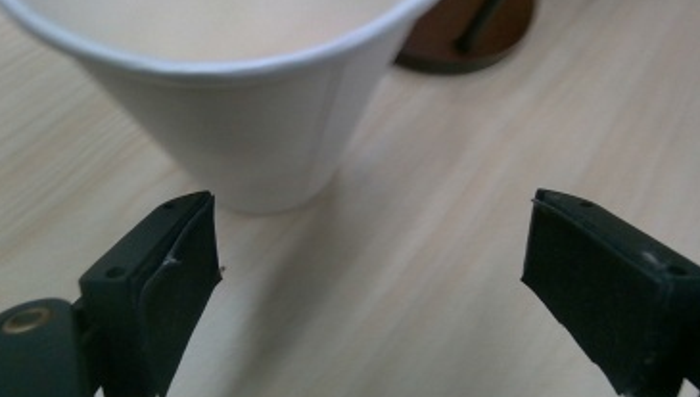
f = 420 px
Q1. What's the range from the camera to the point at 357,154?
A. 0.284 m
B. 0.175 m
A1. B

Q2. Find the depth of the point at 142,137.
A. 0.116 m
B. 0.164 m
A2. B

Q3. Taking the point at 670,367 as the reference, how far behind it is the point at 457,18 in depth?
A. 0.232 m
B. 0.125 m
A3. B

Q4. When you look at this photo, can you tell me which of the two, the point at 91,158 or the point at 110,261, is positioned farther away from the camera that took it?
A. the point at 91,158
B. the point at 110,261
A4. A

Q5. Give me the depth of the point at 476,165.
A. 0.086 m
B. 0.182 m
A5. B

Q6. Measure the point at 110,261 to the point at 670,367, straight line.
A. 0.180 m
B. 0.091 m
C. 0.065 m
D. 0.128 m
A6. B

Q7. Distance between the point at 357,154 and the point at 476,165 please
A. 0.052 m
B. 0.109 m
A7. A

